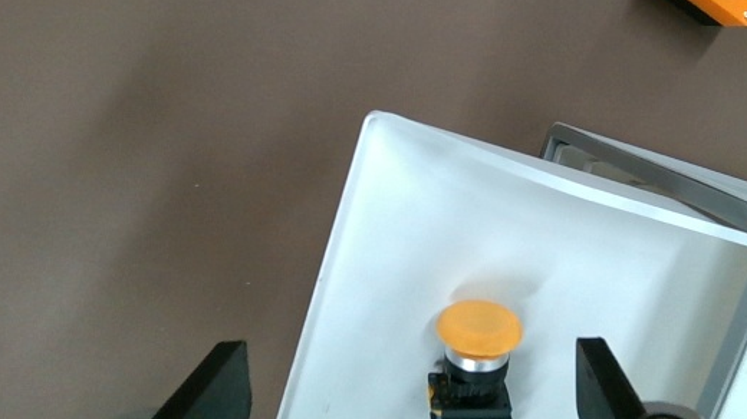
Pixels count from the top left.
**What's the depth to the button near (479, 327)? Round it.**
0.25 meters

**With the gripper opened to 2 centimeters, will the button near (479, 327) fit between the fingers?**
No

